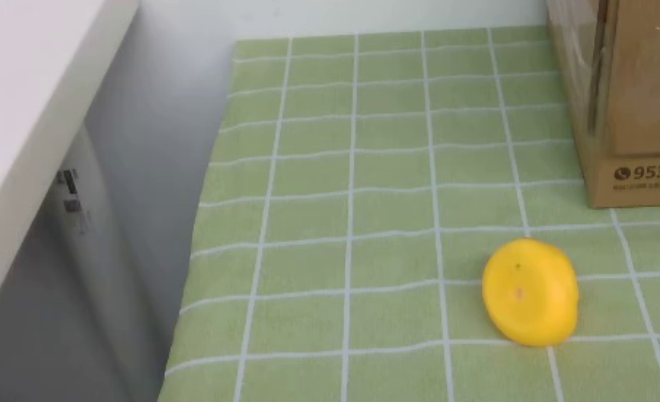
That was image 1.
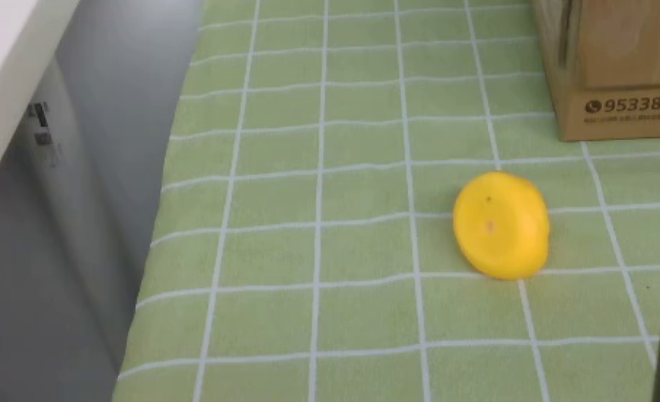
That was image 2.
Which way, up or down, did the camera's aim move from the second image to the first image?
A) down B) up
B)
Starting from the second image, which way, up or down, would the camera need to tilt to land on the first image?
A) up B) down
A)
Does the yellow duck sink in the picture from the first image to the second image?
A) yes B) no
B)
